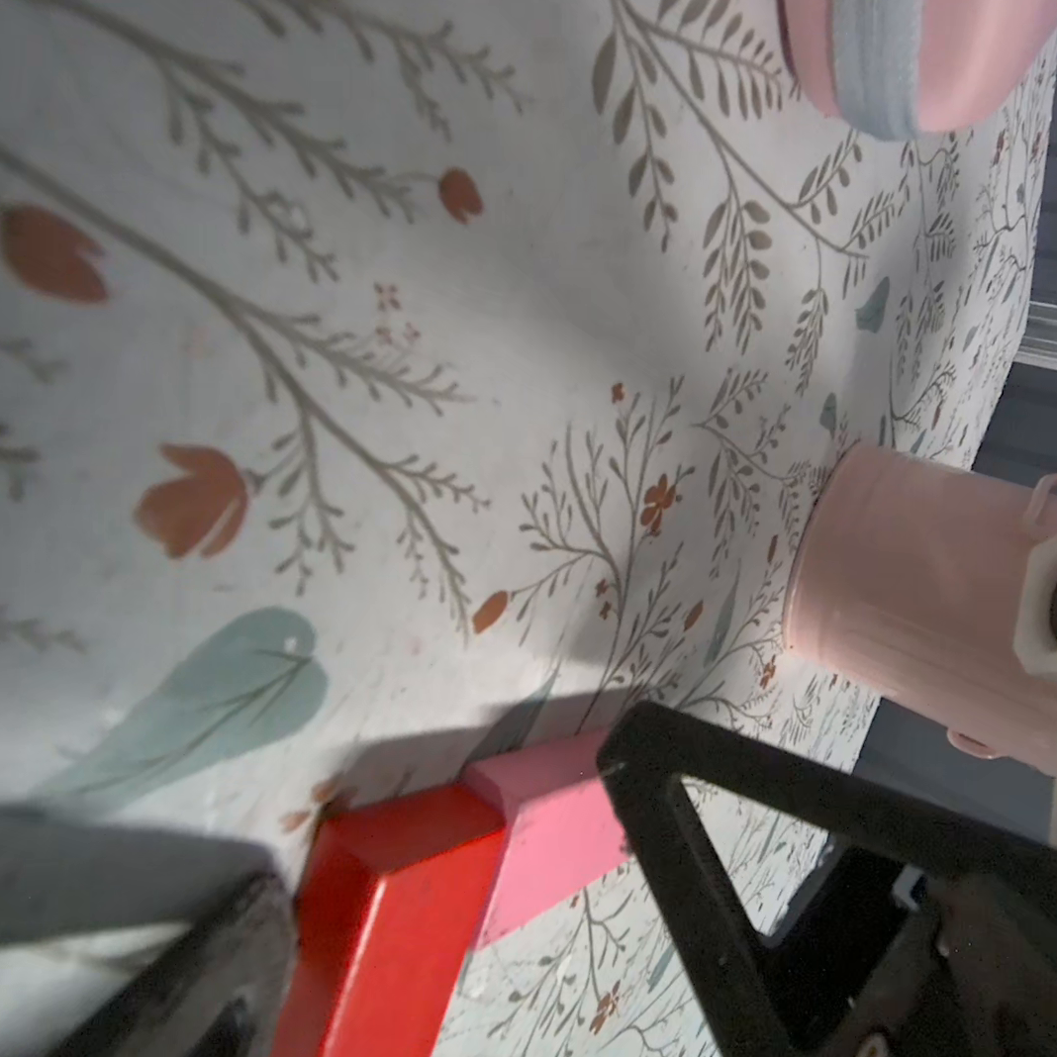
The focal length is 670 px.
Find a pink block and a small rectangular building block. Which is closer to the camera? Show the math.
Pink block: at (565, 844), depth ≈ 13.3 cm
Small rectangular building block: at (394, 894), depth ≈ 9.4 cm
Comparison: 9.4 < 13.3
Answer: small rectangular building block
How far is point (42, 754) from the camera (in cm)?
6.6
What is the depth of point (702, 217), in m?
0.130
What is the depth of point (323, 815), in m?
0.098
